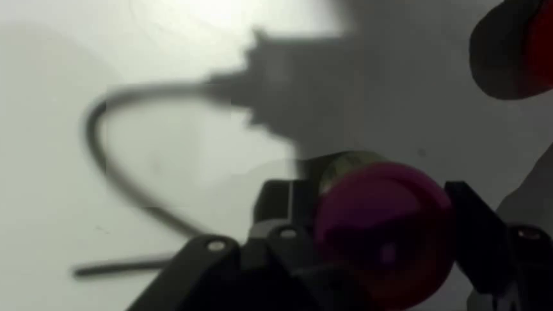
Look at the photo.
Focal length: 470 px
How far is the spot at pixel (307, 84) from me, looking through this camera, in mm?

~200 mm

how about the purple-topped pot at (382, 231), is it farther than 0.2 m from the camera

no

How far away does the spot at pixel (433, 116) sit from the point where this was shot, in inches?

~8.0 in

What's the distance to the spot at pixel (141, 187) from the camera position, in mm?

~216 mm

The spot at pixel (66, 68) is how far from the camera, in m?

~0.201 m

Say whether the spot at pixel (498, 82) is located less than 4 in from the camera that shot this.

no

